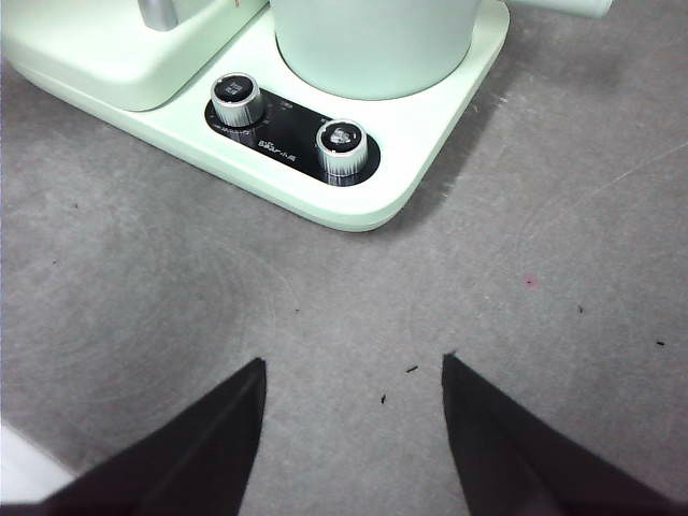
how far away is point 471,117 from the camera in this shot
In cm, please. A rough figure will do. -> Point 471,117 lies at roughly 42 cm from the camera.
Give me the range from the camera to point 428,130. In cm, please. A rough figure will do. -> In camera coordinates, point 428,130 has a depth of 34 cm.
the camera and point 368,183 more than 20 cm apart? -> Yes.
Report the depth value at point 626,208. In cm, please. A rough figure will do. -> Point 626,208 is at a depth of 37 cm.
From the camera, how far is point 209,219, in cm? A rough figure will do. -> Along the camera's viewing axis, point 209,219 is 37 cm out.
